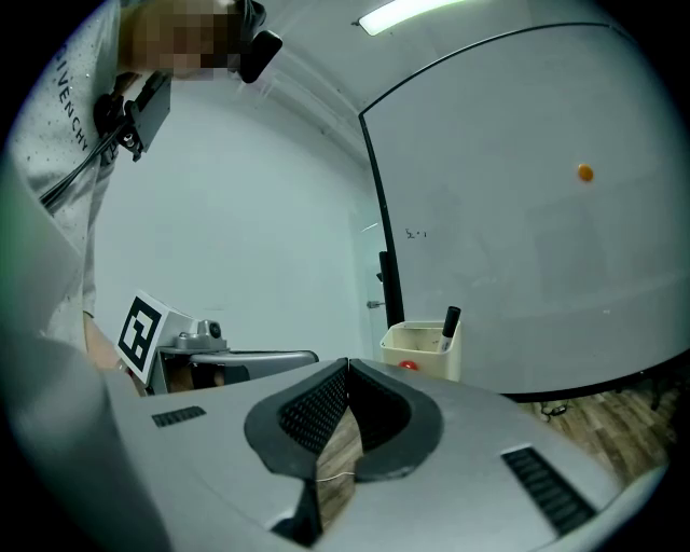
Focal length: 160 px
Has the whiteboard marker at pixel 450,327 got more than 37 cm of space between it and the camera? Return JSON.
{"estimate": false}
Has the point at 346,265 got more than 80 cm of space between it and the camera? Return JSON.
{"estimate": true}
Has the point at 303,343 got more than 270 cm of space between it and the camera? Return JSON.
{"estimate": false}
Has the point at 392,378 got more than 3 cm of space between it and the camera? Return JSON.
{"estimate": true}
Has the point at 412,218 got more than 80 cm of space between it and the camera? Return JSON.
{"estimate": false}
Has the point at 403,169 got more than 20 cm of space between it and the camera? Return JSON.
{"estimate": true}
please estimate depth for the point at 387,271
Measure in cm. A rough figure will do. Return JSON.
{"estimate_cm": 38}
